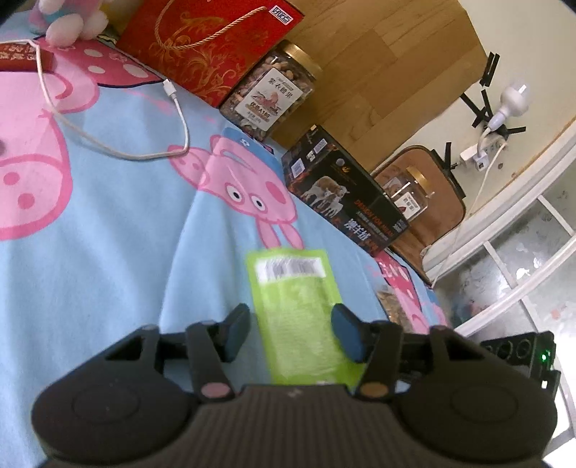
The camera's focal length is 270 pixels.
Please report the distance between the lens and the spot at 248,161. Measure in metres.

About 0.296 m.

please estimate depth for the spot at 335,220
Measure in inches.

About 14.6 in.

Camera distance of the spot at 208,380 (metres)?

About 0.061 m.

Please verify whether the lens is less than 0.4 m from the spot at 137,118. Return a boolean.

True

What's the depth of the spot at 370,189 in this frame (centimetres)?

About 34.5 cm.

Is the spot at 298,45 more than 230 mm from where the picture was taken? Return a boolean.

True

